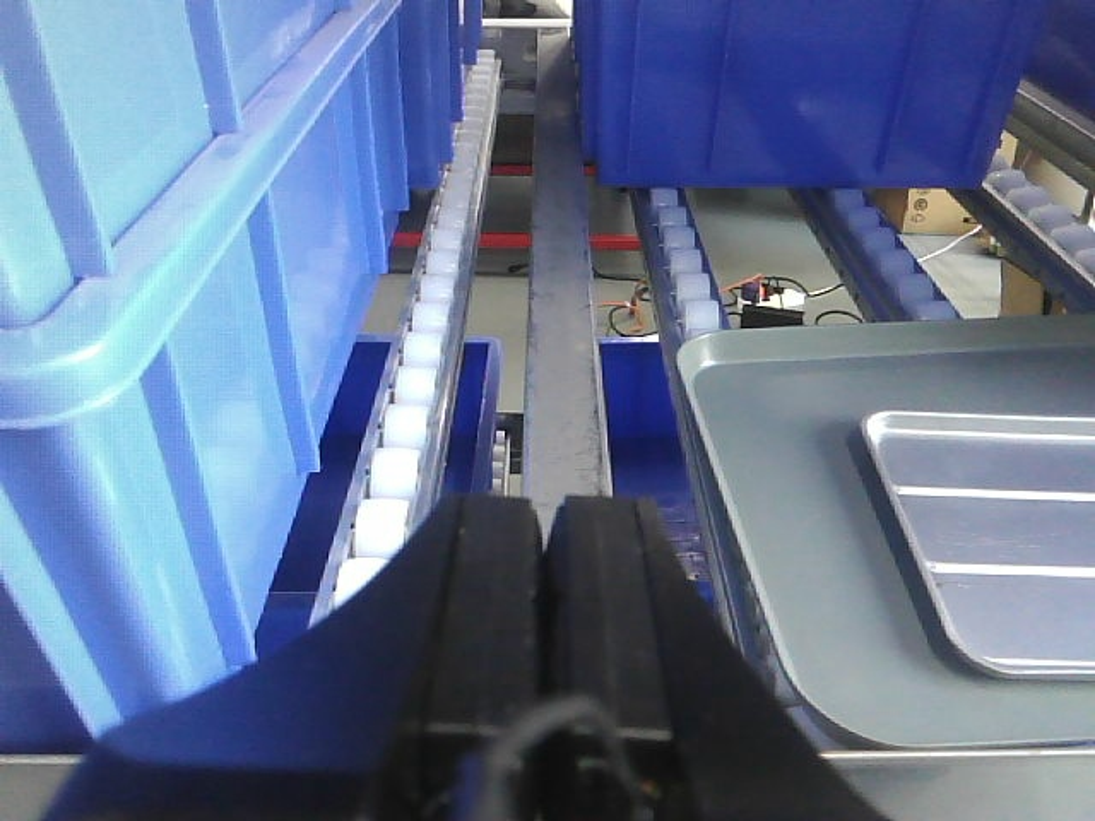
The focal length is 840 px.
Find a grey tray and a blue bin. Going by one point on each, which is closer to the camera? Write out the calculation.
Grey tray: at (781, 397), depth ~ 42.7 cm
Blue bin: at (705, 93), depth ~ 59.7 cm
Depths: 42.7 < 59.7
Closer: grey tray
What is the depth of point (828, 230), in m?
0.651
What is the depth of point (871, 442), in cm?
39.1
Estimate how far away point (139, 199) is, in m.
0.228
